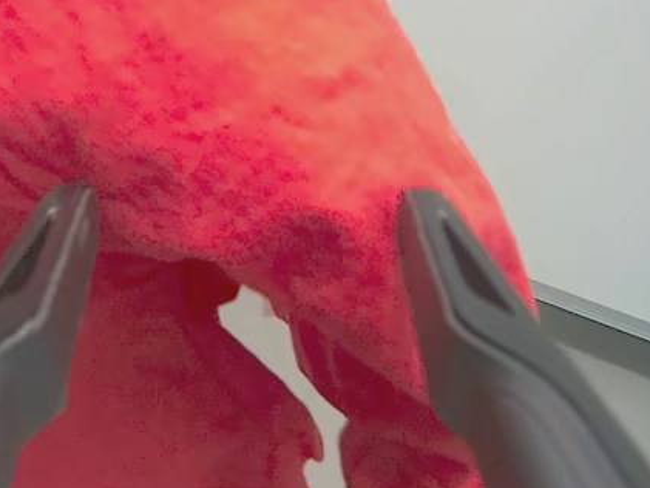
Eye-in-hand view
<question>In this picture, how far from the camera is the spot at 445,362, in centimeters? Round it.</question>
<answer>around 9 centimeters</answer>
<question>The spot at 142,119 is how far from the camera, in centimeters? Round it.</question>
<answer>around 10 centimeters</answer>
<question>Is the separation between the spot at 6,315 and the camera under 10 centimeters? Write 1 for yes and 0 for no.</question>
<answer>1</answer>
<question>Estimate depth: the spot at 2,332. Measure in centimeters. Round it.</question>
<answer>around 8 centimeters</answer>
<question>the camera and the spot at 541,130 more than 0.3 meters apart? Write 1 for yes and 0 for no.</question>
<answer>1</answer>
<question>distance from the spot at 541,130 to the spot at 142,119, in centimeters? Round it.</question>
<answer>around 61 centimeters</answer>
